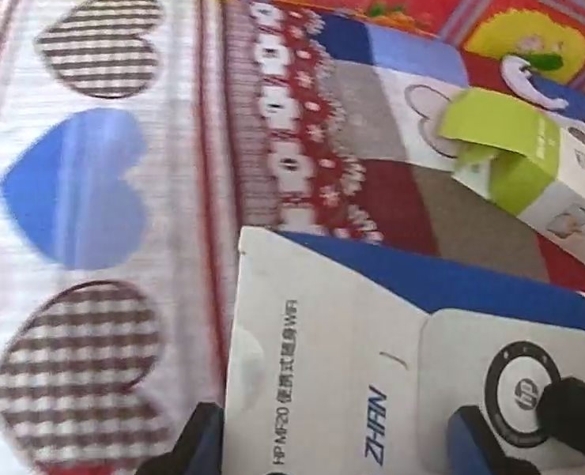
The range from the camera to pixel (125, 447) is 15 centimetres.
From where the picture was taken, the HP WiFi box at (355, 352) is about 12 centimetres away.
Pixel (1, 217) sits 18 centimetres from the camera.
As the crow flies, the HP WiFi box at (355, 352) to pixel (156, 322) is 9 centimetres.
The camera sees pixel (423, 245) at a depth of 23 centimetres.
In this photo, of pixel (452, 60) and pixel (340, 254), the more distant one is pixel (452, 60).
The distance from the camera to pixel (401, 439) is 11 centimetres.
